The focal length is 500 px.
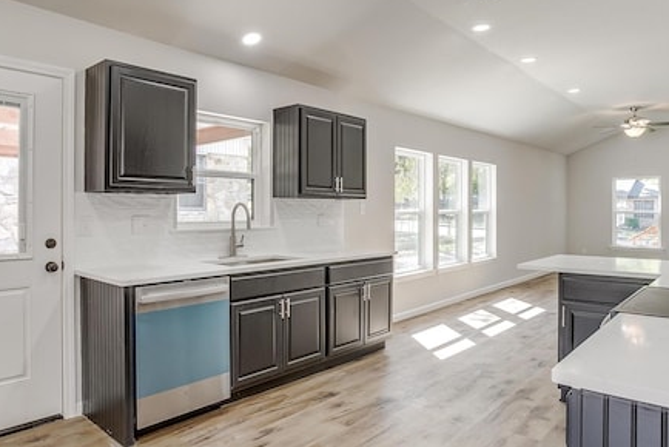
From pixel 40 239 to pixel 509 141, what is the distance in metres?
7.20

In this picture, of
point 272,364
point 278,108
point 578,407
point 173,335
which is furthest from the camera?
point 278,108

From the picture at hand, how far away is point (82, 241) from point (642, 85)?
638 cm

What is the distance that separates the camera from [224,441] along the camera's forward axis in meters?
2.77

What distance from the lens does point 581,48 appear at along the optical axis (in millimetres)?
4741

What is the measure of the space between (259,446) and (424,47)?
340cm

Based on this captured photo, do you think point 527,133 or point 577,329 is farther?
point 527,133

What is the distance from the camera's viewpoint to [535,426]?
2.99 metres

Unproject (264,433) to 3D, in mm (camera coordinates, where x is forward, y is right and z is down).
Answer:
(2868, -399, 1192)

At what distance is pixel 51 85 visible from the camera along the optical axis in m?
2.94

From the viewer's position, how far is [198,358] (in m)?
3.01

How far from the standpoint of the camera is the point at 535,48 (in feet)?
15.4

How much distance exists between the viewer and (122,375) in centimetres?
271

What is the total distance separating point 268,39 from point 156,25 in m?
0.81

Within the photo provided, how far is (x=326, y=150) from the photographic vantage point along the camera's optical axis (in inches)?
165

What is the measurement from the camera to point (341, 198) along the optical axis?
4.38m

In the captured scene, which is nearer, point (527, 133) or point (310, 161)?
point (310, 161)

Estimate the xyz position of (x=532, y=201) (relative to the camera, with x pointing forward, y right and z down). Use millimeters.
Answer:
(9006, 3549, -407)

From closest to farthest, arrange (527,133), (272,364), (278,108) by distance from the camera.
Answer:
1. (272,364)
2. (278,108)
3. (527,133)

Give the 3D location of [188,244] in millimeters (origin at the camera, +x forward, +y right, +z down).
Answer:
(3637, -1062, 149)

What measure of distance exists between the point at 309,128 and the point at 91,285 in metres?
1.99

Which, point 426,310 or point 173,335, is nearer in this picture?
point 173,335

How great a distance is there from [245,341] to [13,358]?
4.35ft
